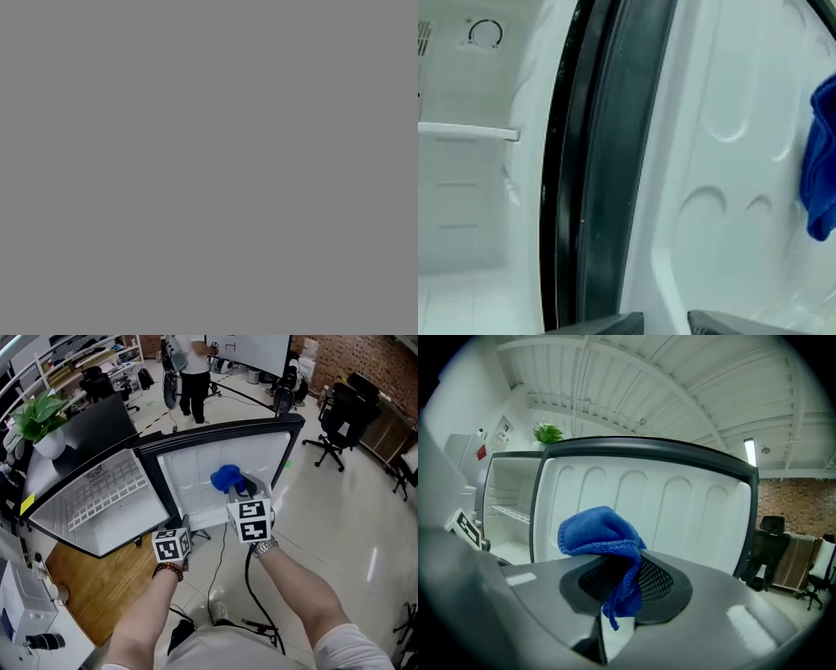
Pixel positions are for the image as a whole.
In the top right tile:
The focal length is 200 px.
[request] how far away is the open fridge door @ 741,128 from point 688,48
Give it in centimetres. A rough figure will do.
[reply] 7 centimetres
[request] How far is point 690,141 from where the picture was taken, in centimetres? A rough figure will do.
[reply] 9 centimetres
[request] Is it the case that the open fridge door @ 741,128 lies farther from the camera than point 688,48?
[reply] Yes
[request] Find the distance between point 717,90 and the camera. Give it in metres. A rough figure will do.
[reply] 0.12 metres
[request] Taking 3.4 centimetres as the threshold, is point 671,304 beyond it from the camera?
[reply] Yes
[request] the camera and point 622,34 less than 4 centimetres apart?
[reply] No
